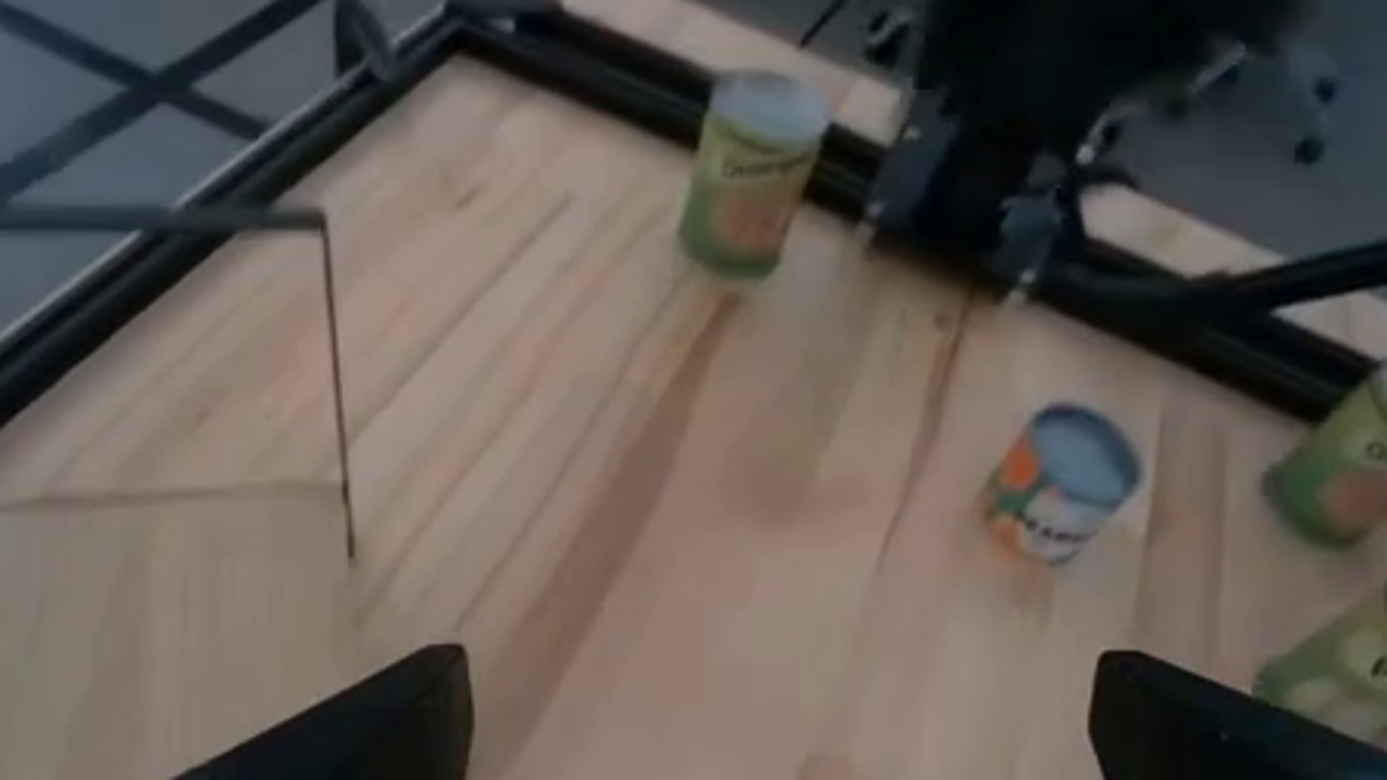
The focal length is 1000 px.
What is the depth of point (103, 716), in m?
0.337
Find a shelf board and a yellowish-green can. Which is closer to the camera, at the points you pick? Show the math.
Shelf board: at (10, 633), depth ≈ 34.7 cm
Yellowish-green can: at (753, 177), depth ≈ 56.0 cm
Comparison: 34.7 < 56.0
Closer: shelf board
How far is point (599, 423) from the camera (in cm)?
52.2
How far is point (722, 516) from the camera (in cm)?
50.5
